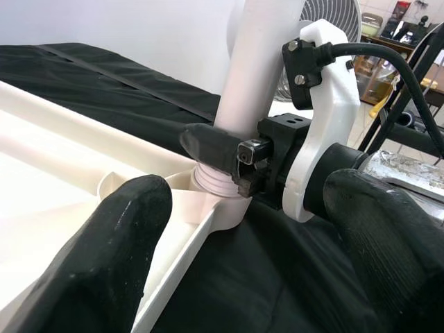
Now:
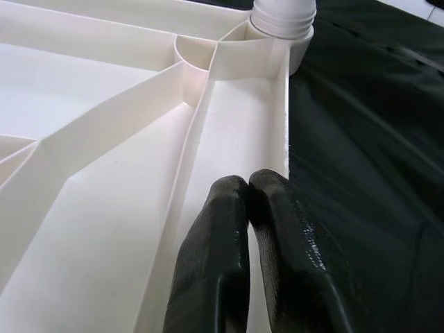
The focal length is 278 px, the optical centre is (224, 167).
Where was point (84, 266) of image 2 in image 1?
out of view
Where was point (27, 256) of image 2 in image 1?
out of view
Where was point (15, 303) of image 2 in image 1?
out of view
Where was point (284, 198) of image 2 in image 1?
on the gripper
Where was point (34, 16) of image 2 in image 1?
out of view
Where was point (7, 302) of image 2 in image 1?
out of view
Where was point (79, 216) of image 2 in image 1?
out of view
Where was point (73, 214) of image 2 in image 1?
out of view
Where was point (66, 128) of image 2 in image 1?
out of view
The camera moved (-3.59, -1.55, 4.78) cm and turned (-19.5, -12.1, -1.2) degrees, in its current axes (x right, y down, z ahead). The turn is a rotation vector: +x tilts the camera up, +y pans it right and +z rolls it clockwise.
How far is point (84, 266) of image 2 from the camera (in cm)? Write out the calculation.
In image 1: out of view, so can't triangulate
Depth ≈ 12.0 cm
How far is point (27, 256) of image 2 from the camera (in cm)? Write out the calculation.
In image 1: out of view, so can't triangulate
Depth ≈ 12.1 cm
